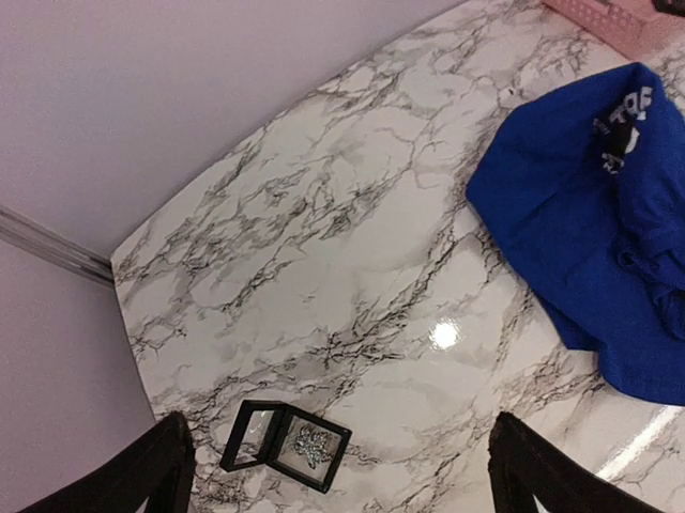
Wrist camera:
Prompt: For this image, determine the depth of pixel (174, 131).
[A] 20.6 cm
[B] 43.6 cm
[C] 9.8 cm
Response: [B] 43.6 cm

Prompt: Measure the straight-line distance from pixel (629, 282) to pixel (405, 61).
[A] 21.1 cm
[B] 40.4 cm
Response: [B] 40.4 cm

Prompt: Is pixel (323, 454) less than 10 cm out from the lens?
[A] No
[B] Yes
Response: [A] No

